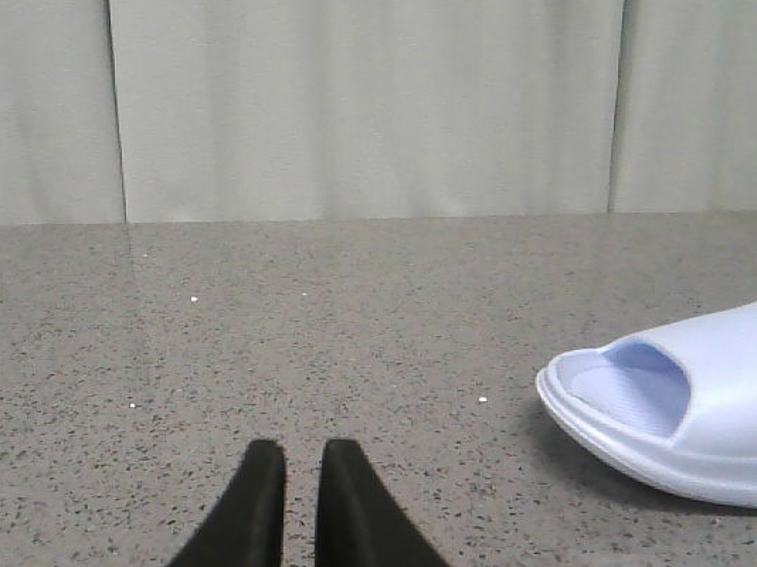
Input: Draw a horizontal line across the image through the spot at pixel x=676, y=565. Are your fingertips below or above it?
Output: Above.
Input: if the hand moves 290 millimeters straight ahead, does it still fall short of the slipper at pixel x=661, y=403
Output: No.
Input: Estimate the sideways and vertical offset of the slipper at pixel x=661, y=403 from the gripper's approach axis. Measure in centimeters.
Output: 14.2 centimeters to the right, 6.6 centimeters down.
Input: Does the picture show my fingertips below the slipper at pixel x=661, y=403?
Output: Yes.
